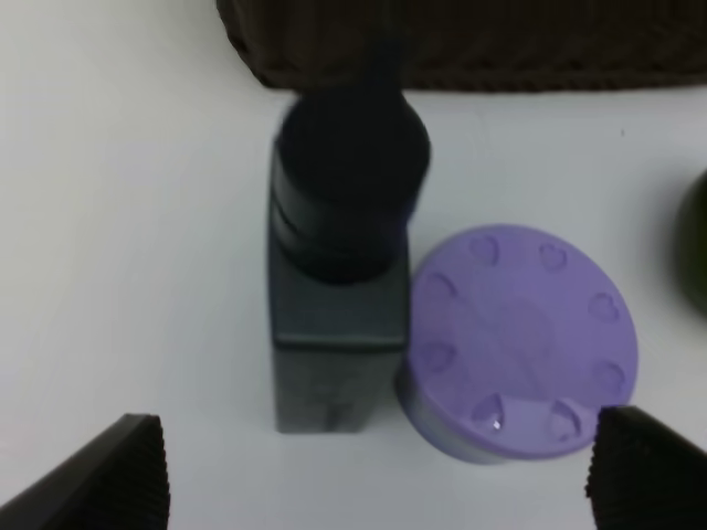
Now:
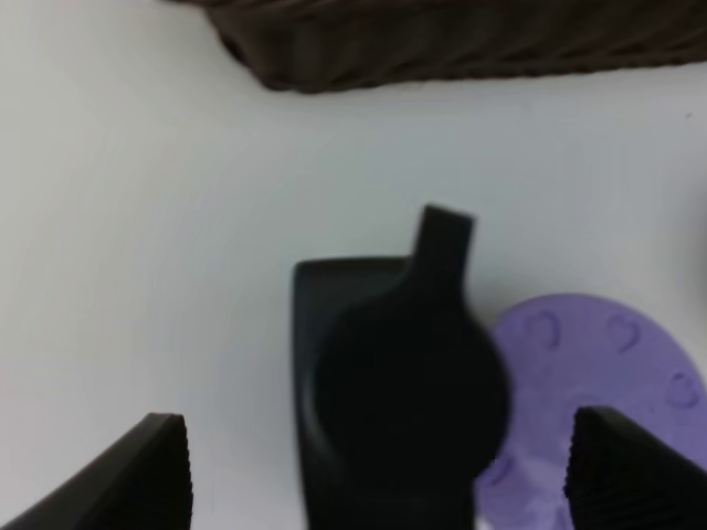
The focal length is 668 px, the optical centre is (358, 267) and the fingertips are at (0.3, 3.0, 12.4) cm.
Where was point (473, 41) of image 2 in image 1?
[433, 44]
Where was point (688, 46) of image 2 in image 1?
[620, 67]
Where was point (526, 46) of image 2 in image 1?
[480, 54]
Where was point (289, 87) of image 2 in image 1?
[280, 84]
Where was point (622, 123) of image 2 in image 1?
[567, 133]
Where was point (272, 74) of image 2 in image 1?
[268, 63]
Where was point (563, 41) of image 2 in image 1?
[512, 55]
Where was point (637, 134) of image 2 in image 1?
[580, 142]
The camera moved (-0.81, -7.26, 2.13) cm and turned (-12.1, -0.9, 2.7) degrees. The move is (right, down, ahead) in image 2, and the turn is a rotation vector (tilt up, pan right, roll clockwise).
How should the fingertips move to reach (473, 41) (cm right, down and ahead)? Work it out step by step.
Match in image 1: (433, 44)
Lens distortion: small
Corrected for the turn = (433, 44) rotated by (12.1, 0.9, -2.7) degrees = (437, -132)
Parallax in y = -132 − 41 = -173 px
Pixels from centre = -132 − 267 = -399 px
Depth = (focal length × move down − pixels from centre × move ahead) ÷ parallax = (668 × (-7.26) − (-399) × 2.13) ÷ (-173) = (-4849.68 − (-849.87)) ÷ (-173) = -3999.81 ÷ (-173) = 23.1 cm
Right of the camera = (x − centre x) × depth ÷ focal length = (473 − 358) × 23.1 ÷ 668 = 4.0 cm
Down from the camera = (y − centre y) × depth ÷ focal length = (41 − 267) × 23.1 ÷ 668 = -7.8 cm
Offset = (right, down, depth) − fingertips = (4.0, -7.8, 23.1) − (0.3, 3.0, 12.4) = (3.7, -10.8, 10.7) cm
Between the fingers? no
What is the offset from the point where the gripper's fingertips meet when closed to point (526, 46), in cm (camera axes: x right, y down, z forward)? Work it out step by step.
Match in image 1: (480, 54)
Lens distortion: small
Corrected for the turn = (480, 54) rotated by (12.1, 0.9, -2.7) degrees = (489, -123)
Parallax in y = -123 − 46 = -169 px
Pixels from centre = -123 − 267 = -390 px
Depth = (focal length × move down − pixels from centre × move ahead) ÷ parallax = (668 × (-7.26) − (-390) × 2.13) ÷ (-169) = (-4849.68 − (-830.7)) ÷ (-169) = -4018.98 ÷ (-169) = 23.8 cm
Right of the camera = (x − centre x) × depth ÷ focal length = (526 − 358) × 23.8 ÷ 668 = 6.0 cm
Down from the camera = (y − centre y) × depth ÷ focal length = (46 − 267) × 23.8 ÷ 668 = -7.9 cm
Offset = (right, down, depth) − fingertips = (6.0, -7.9, 23.8) − (0.3, 3.0, 12.4) = (5.7, -10.9, 11.4) cm
Between the fingers? no
